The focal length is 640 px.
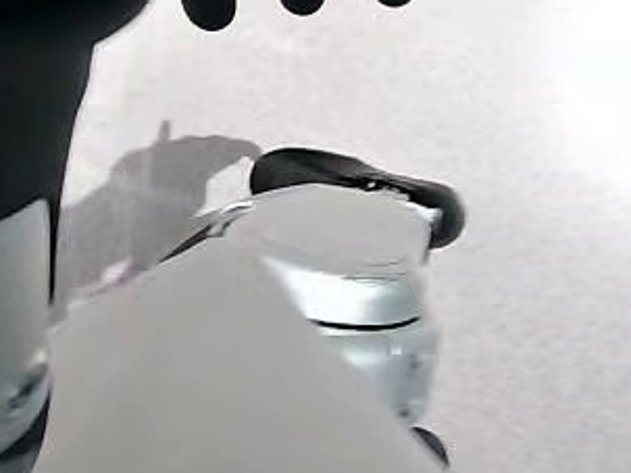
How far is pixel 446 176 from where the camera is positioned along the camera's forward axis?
23.28 inches

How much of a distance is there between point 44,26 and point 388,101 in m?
0.56

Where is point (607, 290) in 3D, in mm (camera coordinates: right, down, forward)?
(263, 49, 572)

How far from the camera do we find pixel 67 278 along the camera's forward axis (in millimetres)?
712

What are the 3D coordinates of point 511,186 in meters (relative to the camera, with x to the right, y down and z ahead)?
(0.181, -0.045, 0.577)

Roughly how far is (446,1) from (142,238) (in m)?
0.39

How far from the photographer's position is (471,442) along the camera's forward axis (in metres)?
0.63

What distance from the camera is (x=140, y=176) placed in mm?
673

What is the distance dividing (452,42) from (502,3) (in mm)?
57

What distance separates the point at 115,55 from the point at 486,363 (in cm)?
48.1

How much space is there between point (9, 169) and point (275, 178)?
1.831 feet

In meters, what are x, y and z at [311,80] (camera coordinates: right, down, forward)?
(-0.004, -0.152, 0.609)

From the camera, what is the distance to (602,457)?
59.8 centimetres

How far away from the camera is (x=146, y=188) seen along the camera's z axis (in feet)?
2.21

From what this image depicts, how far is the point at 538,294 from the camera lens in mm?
588

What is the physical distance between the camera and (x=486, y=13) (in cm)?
55.6

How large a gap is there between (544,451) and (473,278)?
6.67 inches

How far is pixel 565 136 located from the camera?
0.56 metres
